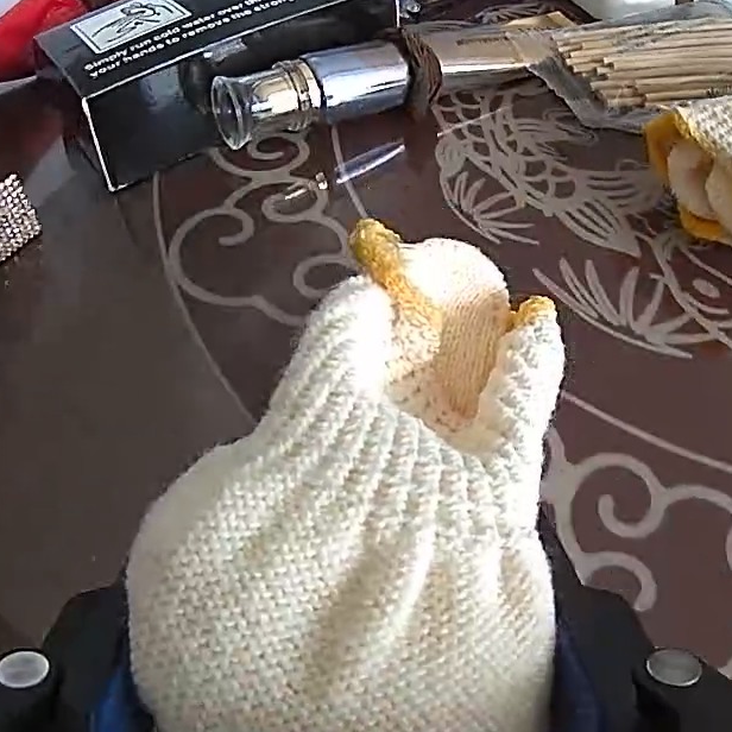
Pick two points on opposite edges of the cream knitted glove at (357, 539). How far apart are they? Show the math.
Actual size ≈ 5.1 cm
Opposite edges: (139, 532), (540, 545)
Apparent size = √((540 − 139)² + (545 − 532)²) = 401 px
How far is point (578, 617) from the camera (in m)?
0.09
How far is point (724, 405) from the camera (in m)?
0.14
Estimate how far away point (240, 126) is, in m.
0.19
